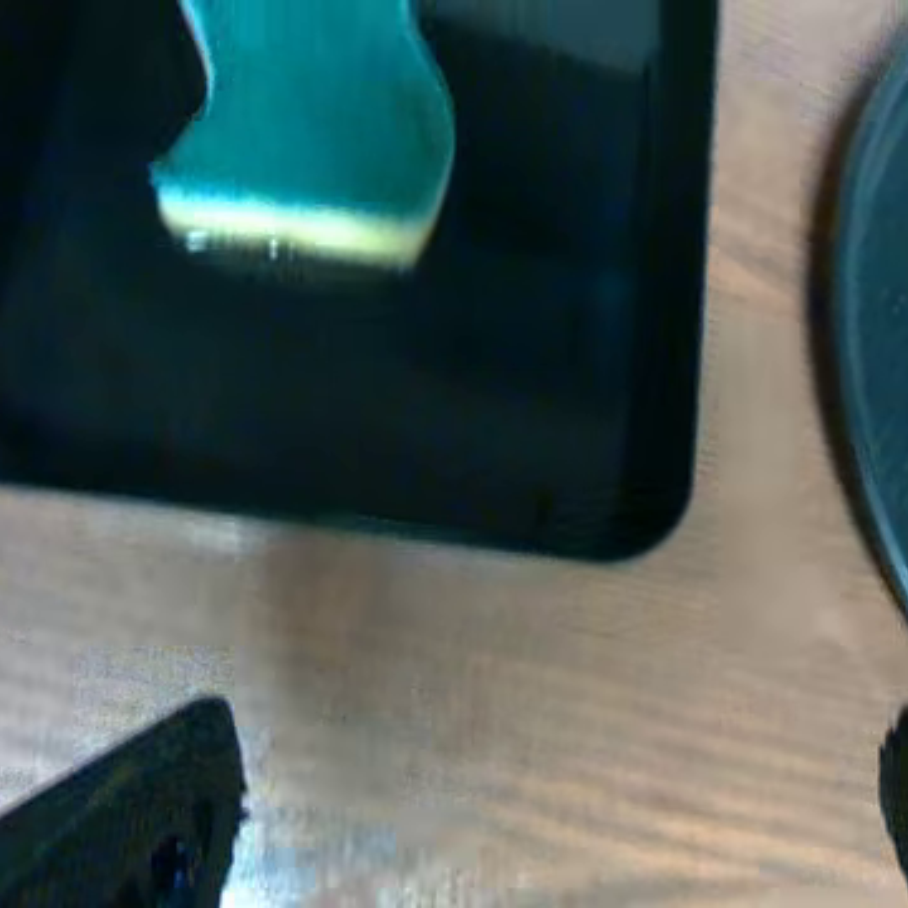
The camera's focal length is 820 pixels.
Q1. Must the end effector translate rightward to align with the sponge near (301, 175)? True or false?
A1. false

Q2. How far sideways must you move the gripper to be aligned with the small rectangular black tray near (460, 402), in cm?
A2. The left/right displacement of the small rectangular black tray near (460, 402) relative to the tool tip is 3.0 cm left.

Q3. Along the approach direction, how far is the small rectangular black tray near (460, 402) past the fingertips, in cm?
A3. Along the tool axis, the small rectangular black tray near (460, 402) sits beyond the tool tip by 15.0 cm.

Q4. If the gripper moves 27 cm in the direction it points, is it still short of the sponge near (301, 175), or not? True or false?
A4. false

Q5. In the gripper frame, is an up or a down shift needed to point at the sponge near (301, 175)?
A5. In the gripper's frame, the vertical direction toward the sponge near (301, 175) is up.

